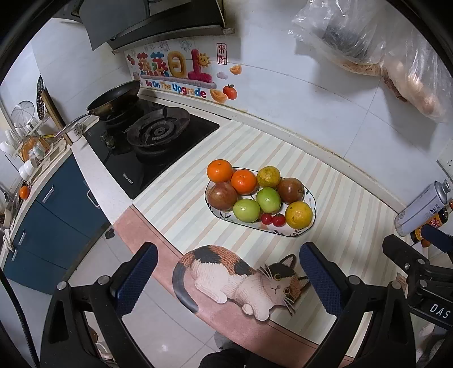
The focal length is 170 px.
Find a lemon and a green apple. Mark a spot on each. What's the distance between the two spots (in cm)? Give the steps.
Lemon: pixel (268, 177), depth ~ 39.4 cm
Green apple: pixel (247, 211), depth ~ 36.3 cm
Gap across the image ~ 9.2 cm
Depth gap = 39.4 - 36.3 = 3.1 cm
Total distance = sqrt(gap across the image**2 + depth gap**2) = sqrt(9.2**2 + 3.1**2) = 9.7 cm
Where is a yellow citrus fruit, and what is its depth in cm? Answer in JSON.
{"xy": [297, 214], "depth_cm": 34.3}
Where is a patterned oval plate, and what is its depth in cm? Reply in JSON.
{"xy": [228, 216], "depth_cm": 39.9}
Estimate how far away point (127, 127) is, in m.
0.660
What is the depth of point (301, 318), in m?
0.274
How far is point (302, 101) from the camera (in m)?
0.417
